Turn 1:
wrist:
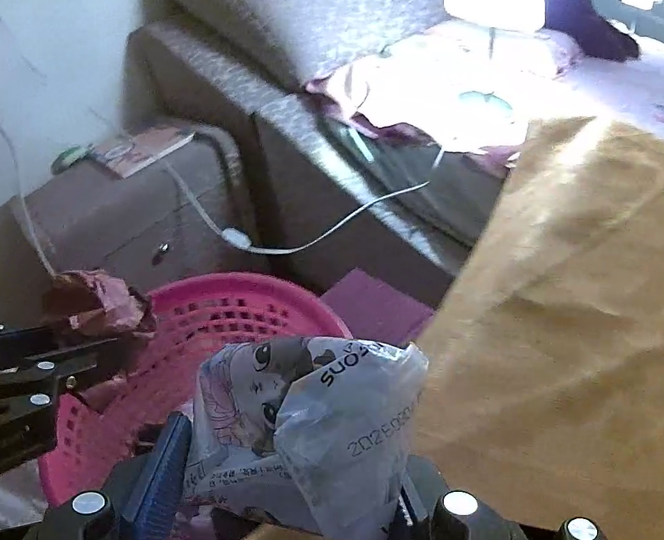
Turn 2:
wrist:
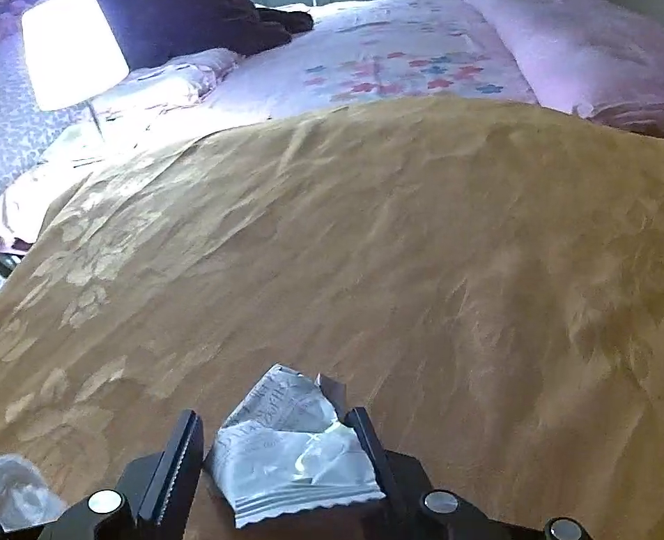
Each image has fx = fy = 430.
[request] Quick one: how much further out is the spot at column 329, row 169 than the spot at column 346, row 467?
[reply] Around 0.169 meters deeper.
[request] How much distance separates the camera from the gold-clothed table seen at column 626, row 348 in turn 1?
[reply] Its depth is about 0.154 meters.
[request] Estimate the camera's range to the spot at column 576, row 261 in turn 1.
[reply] The spot at column 576, row 261 in turn 1 sits about 0.194 meters away.
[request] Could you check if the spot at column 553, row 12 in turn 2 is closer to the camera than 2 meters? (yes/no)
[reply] Yes.
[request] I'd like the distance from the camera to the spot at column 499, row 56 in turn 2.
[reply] About 0.841 meters from the camera.
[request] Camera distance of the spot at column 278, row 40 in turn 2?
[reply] Roughly 1.240 meters.
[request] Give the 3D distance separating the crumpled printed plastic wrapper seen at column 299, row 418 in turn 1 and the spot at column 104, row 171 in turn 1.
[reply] roughly 0.896 meters
